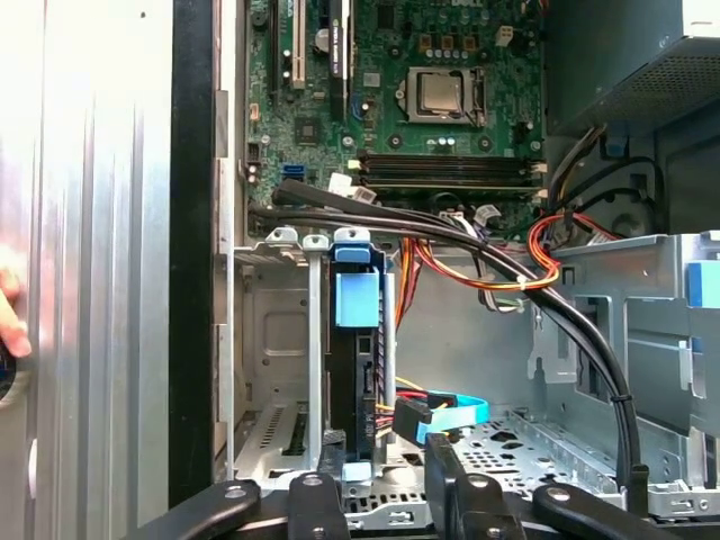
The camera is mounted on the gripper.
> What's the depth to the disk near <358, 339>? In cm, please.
22.0 centimeters from the camera.
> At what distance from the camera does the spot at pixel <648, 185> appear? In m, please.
0.384 meters from the camera.
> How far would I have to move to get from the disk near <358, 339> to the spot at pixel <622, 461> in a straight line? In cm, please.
That's roughly 16.1 centimeters.
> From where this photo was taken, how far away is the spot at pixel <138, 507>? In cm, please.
35.7 centimeters or so.
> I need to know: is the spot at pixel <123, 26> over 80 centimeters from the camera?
No
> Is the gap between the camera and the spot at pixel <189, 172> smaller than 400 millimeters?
Yes
